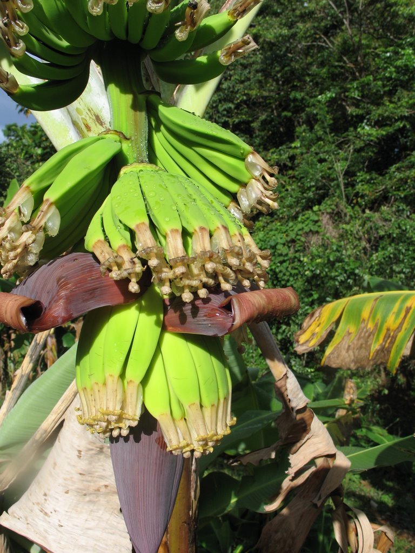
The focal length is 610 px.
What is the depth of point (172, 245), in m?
0.625
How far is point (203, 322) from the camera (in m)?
0.637
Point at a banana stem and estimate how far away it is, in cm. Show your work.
Location: (126, 99)
Edge pixels: (115, 40), (138, 162)
Size in pixels = sqrt((138 - 115)^2 + (162 - 40)^2) = 124 px
True size ≈ 15.5 cm
Depth = focal length * true size / size in pixels = 610 * 15.5 / 124 = 76.2 cm
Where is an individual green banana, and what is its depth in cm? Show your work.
Location: (142, 352)
Edge pixels: (121, 431), (154, 285)
Size in pixels = sqrt((154 - 121)^2 + (431 - 285)^2) = 150 px
True size ≈ 16.2 cm
Depth = focal length * true size / size in pixels = 610 * 16.2 / 150 = 65.9 cm
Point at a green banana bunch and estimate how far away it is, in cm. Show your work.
Location: (171, 235)
Edge pixels: (100, 208), (266, 275)
Size in pixels = sqrt((266 - 100)^2 + (275 - 208)^2) = 179 px
True size ≈ 18.8 cm
Depth = focal length * true size / size in pixels = 610 * 18.8 / 179 = 64.1 cm
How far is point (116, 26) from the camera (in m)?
0.715
